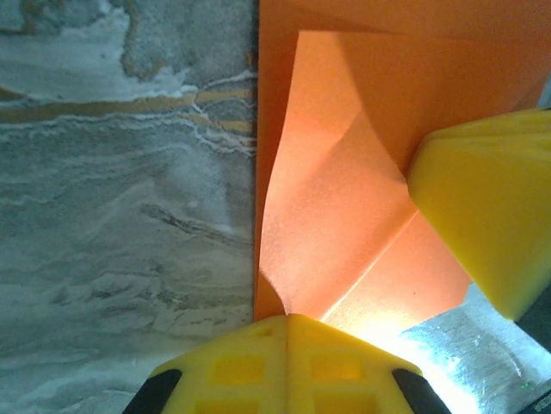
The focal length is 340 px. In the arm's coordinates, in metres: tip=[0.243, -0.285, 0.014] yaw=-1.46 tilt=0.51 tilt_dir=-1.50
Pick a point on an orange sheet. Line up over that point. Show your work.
Orange sheet: pixel (349, 256)
Where the gripper would land: (282, 331)
Gap right in the picture ≈ 0.020 m
Gap up in the picture ≈ 0.019 m
Picture right, in the arm's axes = (cos(yaw), sin(yaw)) = (cos(-1.46), sin(-1.46)) = (0.111, -0.994)
Picture up, in the arm's axes = (-sin(yaw), cos(yaw)) = (0.994, 0.111)
Move = gap right * picture right + gap up * picture up = 0.020 * (0.111, -0.994) + 0.019 * (0.994, 0.111) = (0.021, -0.018) m
Goal = tip + move = (0.243, -0.285) + (0.021, -0.018) = (0.264, -0.303) m
Distance to move = sqrt(0.021^2 + (-0.018)^2) = 0.028 m
Already lined up (within 0.02 m)? 0.028 >= 0.02, so no
